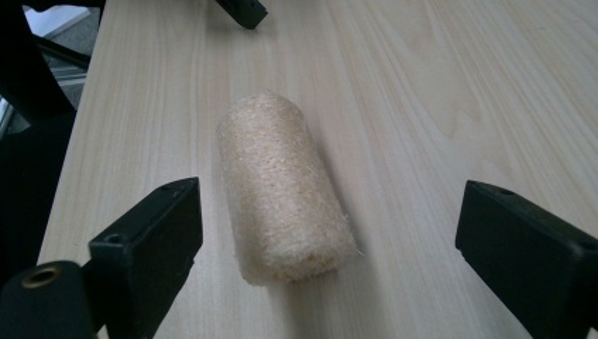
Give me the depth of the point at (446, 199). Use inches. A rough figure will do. 6 in
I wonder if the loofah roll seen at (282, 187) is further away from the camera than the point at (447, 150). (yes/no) No
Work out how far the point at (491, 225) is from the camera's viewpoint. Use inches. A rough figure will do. 3 in
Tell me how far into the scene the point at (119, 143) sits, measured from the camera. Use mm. 195 mm
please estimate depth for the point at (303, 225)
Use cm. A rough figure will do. 11 cm
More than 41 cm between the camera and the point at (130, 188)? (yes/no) No
